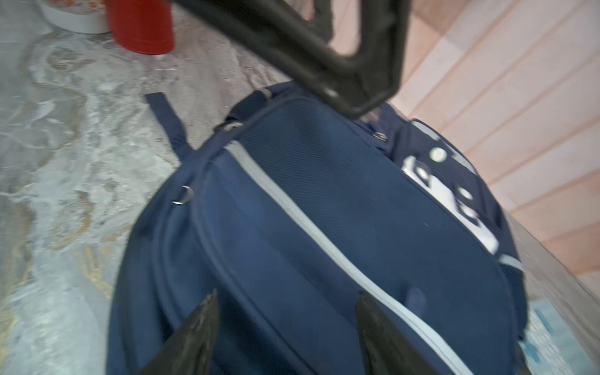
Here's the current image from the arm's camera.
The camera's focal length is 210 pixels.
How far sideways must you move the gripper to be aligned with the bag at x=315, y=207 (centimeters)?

2.4 cm to the right

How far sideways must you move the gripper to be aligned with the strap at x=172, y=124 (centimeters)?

14.8 cm to the left

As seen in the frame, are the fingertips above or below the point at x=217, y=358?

above

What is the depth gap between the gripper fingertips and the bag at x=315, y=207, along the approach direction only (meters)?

0.070 m

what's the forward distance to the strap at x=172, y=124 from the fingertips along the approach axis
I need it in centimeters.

22.3 cm

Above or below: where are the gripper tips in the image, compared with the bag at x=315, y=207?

below

